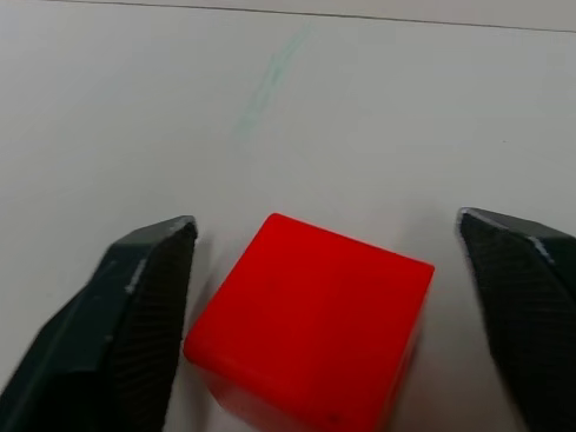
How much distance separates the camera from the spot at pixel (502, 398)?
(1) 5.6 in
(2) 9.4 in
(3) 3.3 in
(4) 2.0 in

3

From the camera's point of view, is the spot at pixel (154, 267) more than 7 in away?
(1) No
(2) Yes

1

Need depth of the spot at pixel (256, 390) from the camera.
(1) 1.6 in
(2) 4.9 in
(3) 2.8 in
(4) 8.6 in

3

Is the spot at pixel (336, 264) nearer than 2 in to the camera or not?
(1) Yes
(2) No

2

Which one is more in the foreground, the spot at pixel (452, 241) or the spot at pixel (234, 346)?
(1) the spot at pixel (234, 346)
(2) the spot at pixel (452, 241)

1

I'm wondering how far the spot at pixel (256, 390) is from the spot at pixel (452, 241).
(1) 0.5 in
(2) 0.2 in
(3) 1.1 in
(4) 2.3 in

4

